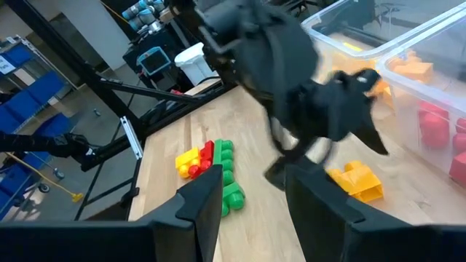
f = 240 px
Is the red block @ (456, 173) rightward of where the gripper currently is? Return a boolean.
True

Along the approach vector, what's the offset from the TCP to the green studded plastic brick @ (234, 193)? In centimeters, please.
Roughly 26.7 cm.

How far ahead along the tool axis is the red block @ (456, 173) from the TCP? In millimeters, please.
Roughly 162 mm.

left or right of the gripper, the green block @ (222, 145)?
Left.

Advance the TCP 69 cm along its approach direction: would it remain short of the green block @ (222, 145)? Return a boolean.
False

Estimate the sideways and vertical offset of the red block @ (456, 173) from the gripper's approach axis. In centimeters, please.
Right by 27.2 cm, down by 9.7 cm.

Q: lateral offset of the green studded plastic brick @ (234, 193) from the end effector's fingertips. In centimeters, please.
Left by 1.1 cm.

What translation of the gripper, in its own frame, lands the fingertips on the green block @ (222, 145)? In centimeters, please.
Left by 3.8 cm, down by 16.3 cm, forward by 40.3 cm.

